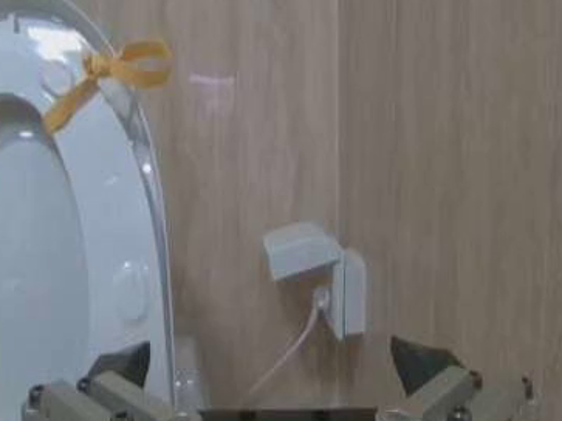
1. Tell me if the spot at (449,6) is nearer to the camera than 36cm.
no
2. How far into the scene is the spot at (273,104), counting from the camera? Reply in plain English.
The range from the camera to the spot at (273,104) is 88.9cm.
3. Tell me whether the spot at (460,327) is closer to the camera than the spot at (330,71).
yes
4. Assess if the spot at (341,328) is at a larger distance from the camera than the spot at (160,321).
yes
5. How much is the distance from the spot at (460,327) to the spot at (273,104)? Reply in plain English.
Straight-line distance, the spot at (460,327) to the spot at (273,104): 48.0cm.
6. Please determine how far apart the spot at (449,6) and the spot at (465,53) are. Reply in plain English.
In the real scene, the spot at (449,6) and the spot at (465,53) are separated by 5.2cm, point to point.
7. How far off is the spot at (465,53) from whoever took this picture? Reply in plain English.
The distance from the camera to the spot at (465,53) is 50.0cm.
